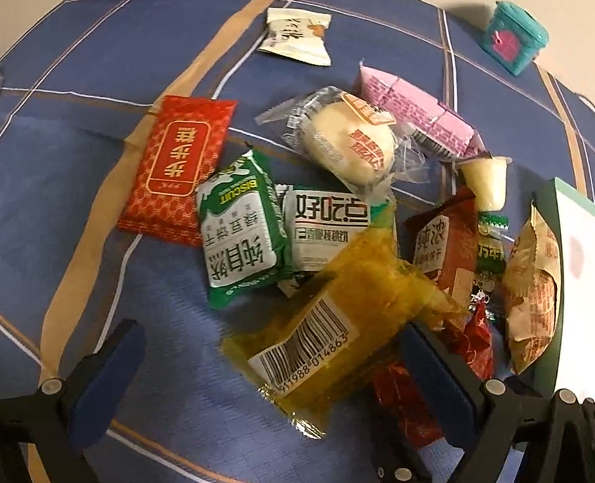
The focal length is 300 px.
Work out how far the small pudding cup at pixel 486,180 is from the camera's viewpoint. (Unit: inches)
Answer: Looks like 7.3 in.
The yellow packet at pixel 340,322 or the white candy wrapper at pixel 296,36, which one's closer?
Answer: Closer: the yellow packet
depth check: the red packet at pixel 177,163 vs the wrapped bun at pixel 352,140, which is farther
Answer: Farther: the red packet
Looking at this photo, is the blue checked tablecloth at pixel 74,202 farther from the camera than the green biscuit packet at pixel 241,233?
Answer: yes
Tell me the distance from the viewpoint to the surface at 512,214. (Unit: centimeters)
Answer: The depth is 20.6 cm.
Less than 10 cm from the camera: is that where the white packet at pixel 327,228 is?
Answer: no
